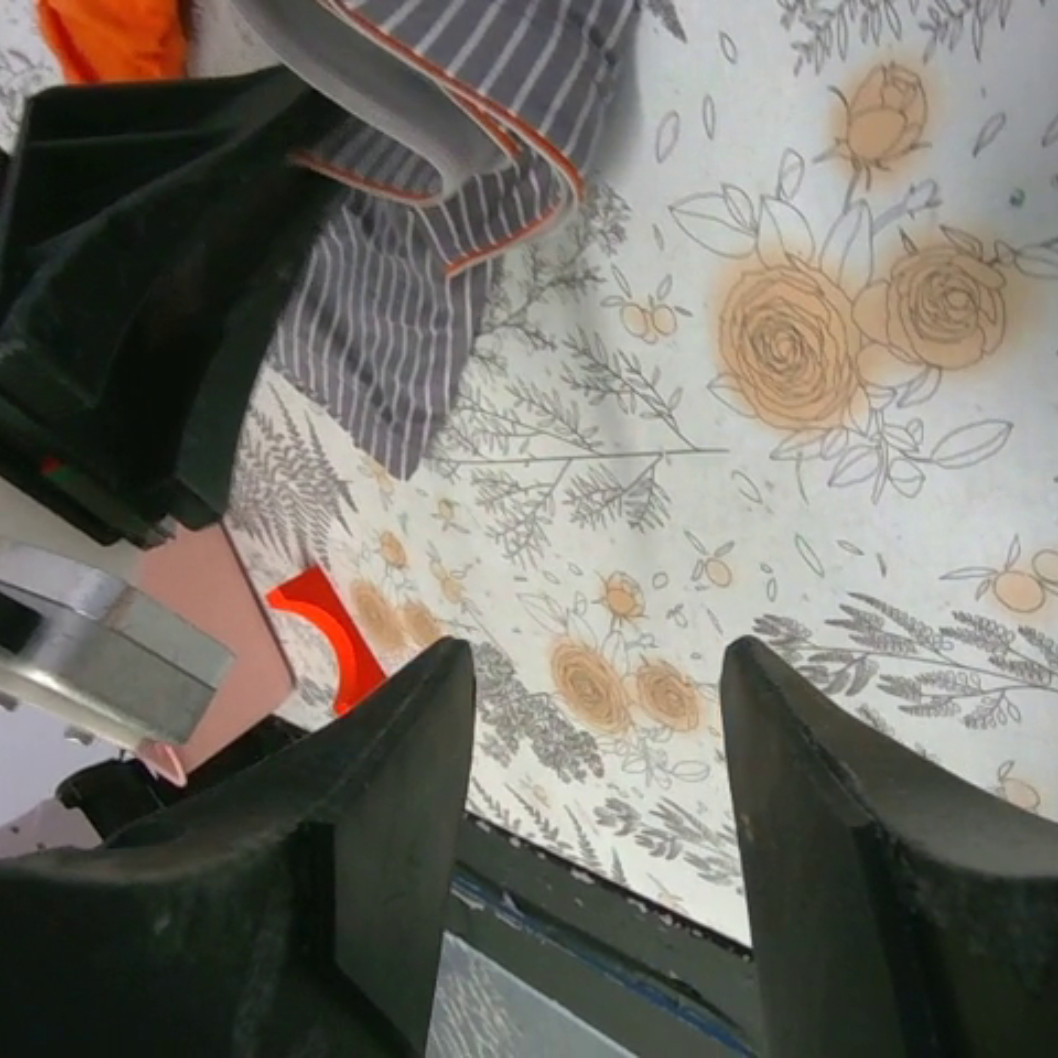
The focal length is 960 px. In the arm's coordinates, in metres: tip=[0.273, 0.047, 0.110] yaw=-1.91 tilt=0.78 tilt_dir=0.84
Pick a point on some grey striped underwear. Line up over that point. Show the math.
Grey striped underwear: pixel (472, 82)
Where the gripper would land: (918, 420)
Gap right in the image ~ -0.096 m
Gap up in the image ~ 0.065 m
Image right, in the arm's axes = (cos(yaw), sin(yaw)) = (cos(-1.91), sin(-1.91)) = (-0.333, -0.943)
Image up, in the arm's axes = (-sin(yaw), cos(yaw)) = (0.943, -0.333)
Move = gap right * image right + gap up * image up = -0.096 * (-0.333, -0.943) + 0.065 * (0.943, -0.333) = (0.093, 0.069) m
New position = tip + move = (0.273, 0.047) + (0.093, 0.069) = (0.366, 0.116) m
Length of the move = sqrt(0.093**2 + 0.069**2) = 0.116 m
Already lined up (within 0.02 m)? 0.116 >= 0.02, so no
